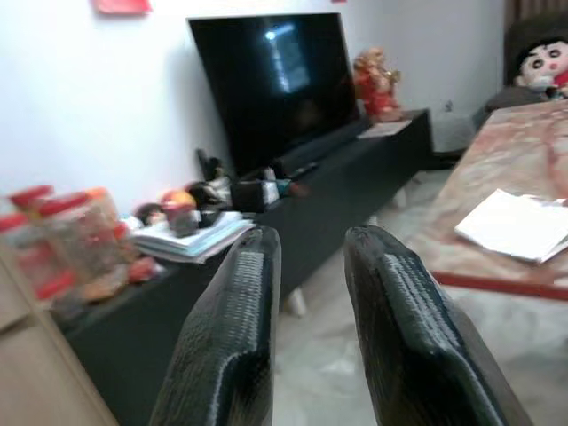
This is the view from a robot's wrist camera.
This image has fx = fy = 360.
<question>what depth is the point at <95, 223> at
Use millimeters. Answer in a sentence.</question>
<answer>It's 875 millimeters away.</answer>
<question>As seen in the photo, which lies farther from the camera: the point at <67, 391> or the point at <388, 257>? Tell me briefly.</question>
<answer>Farther: the point at <67, 391></answer>
<question>Please compute the straight-line distance between the point at <111, 234> and the point at <274, 185>. Use millimeters. Tell me briefly.</question>
<answer>531 millimeters</answer>
<question>Is the point at <274, 185> less than 900 millimeters away from where the picture was taken? Yes or no?</question>
<answer>No</answer>
<question>Roughly how far is the point at <388, 257> from the point at <87, 217> in the actual scene? Use millimeters. Tell me briefly.</question>
<answer>927 millimeters</answer>
<question>Which is at less depth: the point at <111, 234> or the point at <461, 217>? Answer in a sentence.</question>
<answer>The point at <461, 217> is closer.</answer>
<question>Say the depth of the point at <87, 217>. Use millimeters. Tell me briefly.</question>
<answer>857 millimeters from the camera.</answer>
<question>Give the 3D distance separating the point at <461, 217> and the point at <95, 223>. Use millimeters. Tell me briefly.</question>
<answer>Close to 802 millimeters.</answer>
